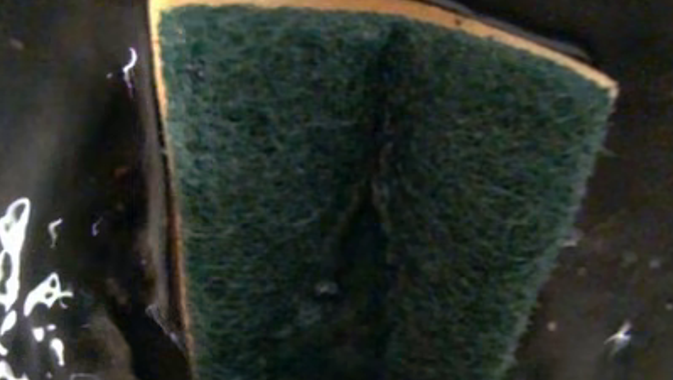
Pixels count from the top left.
Not the pixel distance, the real one: how far is the spot at column 242, row 114 from the green sponge located at column 371, row 238? Roughly is fine. Write numbers in words.
Answer:
twenty-four millimetres
Need depth of the green sponge located at column 371, row 238 from the camera. Roughly is fine. Write numbers in words.
Answer:
seventy-five millimetres
camera to the spot at column 626, row 338 distance pls
Roughly is fine. Write numbers in words.
Answer:
ninety-three millimetres
Depth estimate for the spot at column 464, row 161, please. Roughly is fine. Write numbers in words.
Answer:
sixty-eight millimetres
From this vantage point, how far off is the spot at column 81, row 32? Roughly is fine. Write numbers in words.
Answer:
seventy-eight millimetres
